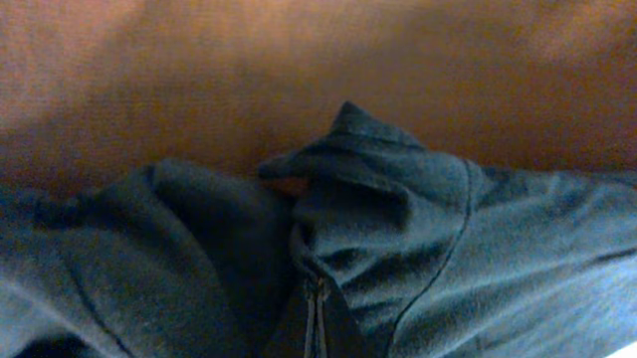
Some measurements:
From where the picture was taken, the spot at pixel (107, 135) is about 14.3 centimetres away.
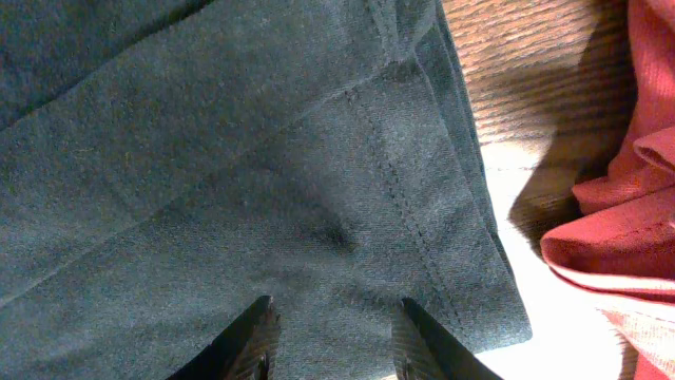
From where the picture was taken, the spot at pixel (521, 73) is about 11.0 centimetres away.
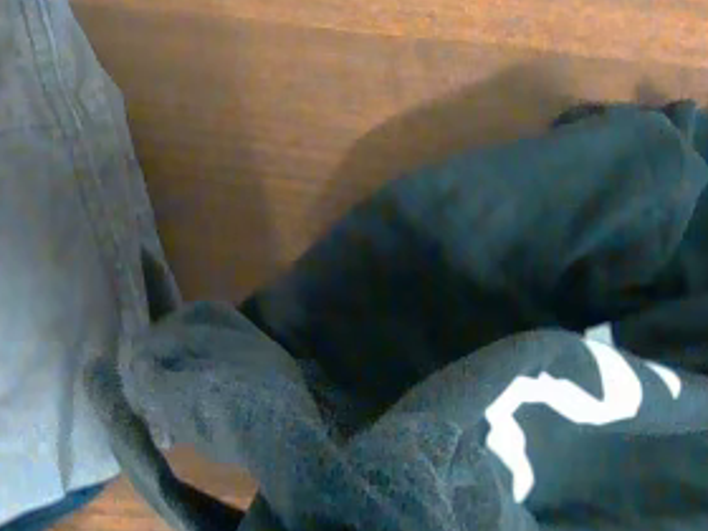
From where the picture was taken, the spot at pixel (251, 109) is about 42.2 centimetres away.
